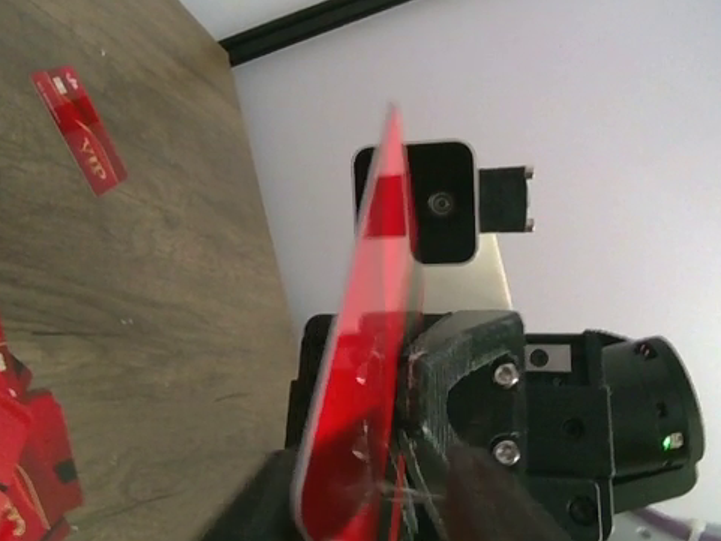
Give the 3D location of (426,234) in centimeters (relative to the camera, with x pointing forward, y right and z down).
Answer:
(20.1, 2.3, -1.2)

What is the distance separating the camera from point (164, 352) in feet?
1.401

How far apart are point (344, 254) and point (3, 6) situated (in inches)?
18.80

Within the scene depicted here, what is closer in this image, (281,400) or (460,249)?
(460,249)

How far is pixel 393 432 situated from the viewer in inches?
4.17

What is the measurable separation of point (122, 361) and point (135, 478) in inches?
2.86

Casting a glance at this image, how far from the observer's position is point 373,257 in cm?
9.9

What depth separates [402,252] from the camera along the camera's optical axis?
4.81 inches

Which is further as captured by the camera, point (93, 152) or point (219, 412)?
point (219, 412)

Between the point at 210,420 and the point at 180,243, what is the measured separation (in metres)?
0.150

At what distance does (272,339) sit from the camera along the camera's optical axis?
2.109ft

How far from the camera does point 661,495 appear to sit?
0.256 meters

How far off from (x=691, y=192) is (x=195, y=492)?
0.640 meters

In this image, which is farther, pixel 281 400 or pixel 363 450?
pixel 281 400

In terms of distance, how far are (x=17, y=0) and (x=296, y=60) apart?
49.1 cm

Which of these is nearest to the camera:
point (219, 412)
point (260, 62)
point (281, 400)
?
point (219, 412)

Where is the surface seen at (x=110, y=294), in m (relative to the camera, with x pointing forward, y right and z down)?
(0.385, -0.163, 0.016)

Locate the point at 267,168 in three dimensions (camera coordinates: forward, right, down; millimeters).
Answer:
(817, -129, -141)

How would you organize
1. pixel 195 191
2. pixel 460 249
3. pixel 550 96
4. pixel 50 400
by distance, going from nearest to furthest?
pixel 460 249 → pixel 50 400 → pixel 195 191 → pixel 550 96

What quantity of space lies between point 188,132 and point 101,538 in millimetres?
396

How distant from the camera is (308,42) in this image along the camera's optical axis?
838mm

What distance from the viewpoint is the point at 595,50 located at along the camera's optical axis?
74.8cm

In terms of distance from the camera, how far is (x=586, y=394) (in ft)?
0.614
